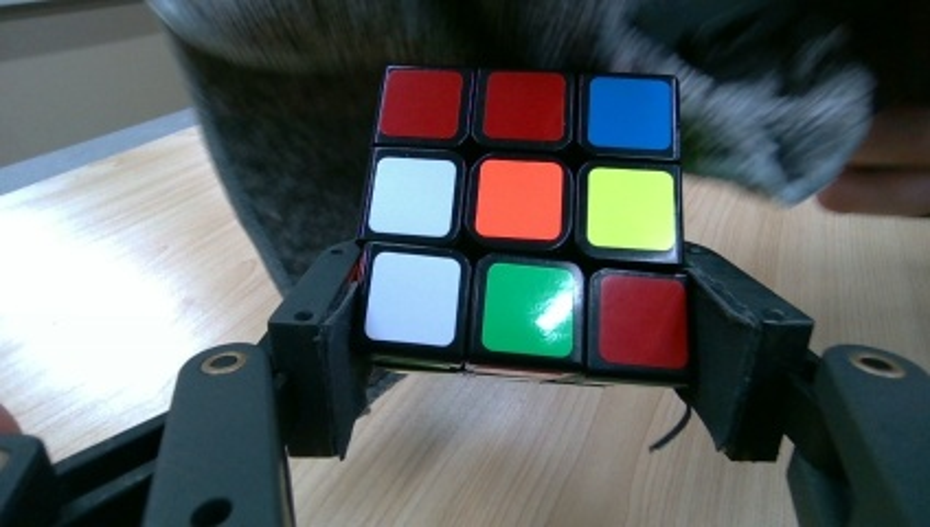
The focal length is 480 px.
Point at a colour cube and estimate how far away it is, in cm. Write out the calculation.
Location: (520, 238)
Edges: (363, 219), (681, 230)
Size in the image = sqrt((681 - 363)^2 + (230 - 219)^2) = 318 px
True size ≈ 6.0 cm
Depth = focal length * true size / size in the image = 480 * 6.0 / 318 = 9.1 cm
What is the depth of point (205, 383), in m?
0.065
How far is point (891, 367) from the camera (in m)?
0.064
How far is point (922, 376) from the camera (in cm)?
6.2
